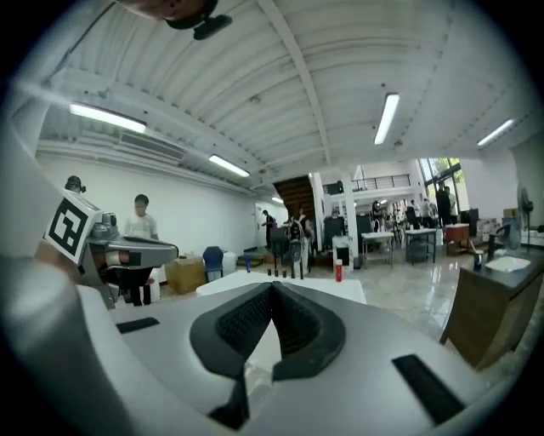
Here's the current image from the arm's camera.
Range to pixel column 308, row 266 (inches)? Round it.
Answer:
113 inches
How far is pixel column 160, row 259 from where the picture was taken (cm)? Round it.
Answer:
15 centimeters
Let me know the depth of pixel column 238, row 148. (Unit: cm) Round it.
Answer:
238 centimeters
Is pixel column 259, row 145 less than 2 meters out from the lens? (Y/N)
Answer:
N
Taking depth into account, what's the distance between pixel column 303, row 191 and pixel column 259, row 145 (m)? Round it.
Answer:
2.40 meters
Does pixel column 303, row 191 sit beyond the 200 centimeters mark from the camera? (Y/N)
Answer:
Y
